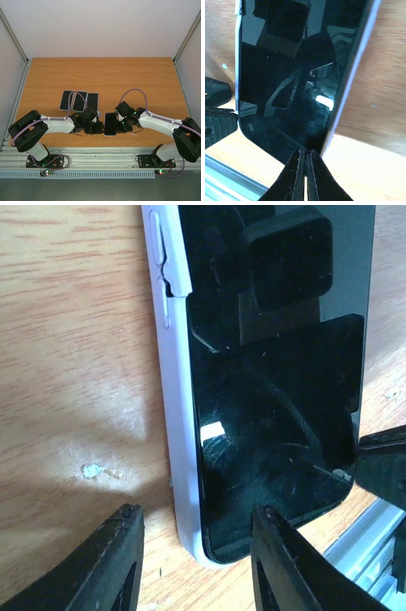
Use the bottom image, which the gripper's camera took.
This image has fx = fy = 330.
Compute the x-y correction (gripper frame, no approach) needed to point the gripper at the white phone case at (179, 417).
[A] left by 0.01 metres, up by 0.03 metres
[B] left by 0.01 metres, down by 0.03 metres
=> [A] left by 0.01 metres, up by 0.03 metres
